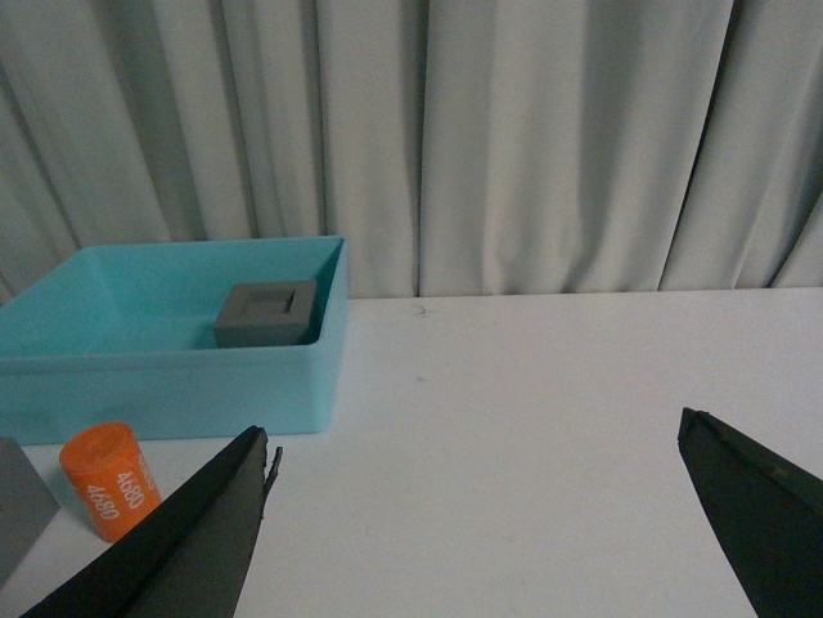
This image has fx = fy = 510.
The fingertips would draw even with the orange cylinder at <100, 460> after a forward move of 17.5 centimeters.
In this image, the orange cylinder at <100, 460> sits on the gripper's left.
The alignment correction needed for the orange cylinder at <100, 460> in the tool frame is 22.2 centimeters to the left and 19.1 centimeters down.
